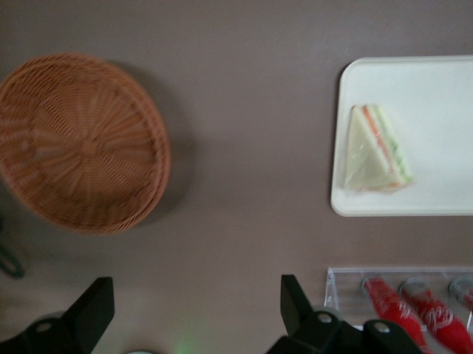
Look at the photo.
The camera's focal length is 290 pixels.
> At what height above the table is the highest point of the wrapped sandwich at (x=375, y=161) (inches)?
1.2
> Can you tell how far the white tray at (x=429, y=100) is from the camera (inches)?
18.4
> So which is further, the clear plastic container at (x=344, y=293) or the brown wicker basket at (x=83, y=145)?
clear plastic container
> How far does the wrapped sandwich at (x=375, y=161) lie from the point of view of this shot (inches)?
19.5
